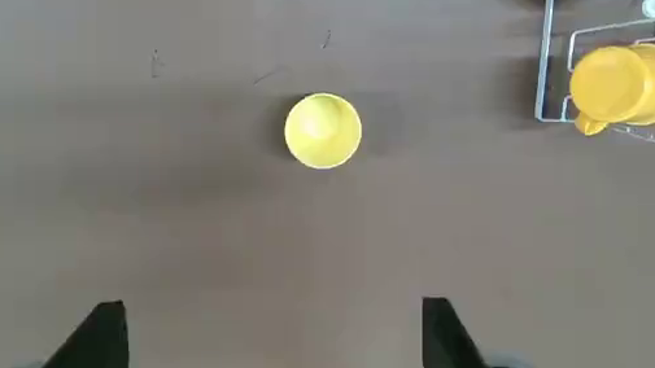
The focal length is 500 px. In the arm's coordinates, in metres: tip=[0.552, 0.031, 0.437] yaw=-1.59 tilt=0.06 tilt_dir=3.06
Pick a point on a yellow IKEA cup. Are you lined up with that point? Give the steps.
Yellow IKEA cup: at (634, 84)
Spot straight below the gripper: (301, 113)
Offset right in the picture ≈ 0.279 m
Offset up in the picture ≈ 0.040 m
Picture right, in the arm's axes = (cos(yaw), sin(yaw)) = (cos(-1.59), sin(-1.59)) = (-0.019, -1.000)
Picture up, in the arm's axes = (-sin(yaw), cos(yaw)) = (1.000, -0.019)
Move = offset right × picture right + offset up × picture up = 0.279 × (-0.019, -1.000) + 0.040 × (1.000, -0.019) = (0.035, -0.280) m
Target = tip + move = (0.552, 0.031) + (0.035, -0.280) = (0.587, -0.249) m
Distance to move = √(0.035² + (-0.280)²) = 0.282 m
Lined up (within 0.02 m)? 0.282 ≥ 0.02, so no
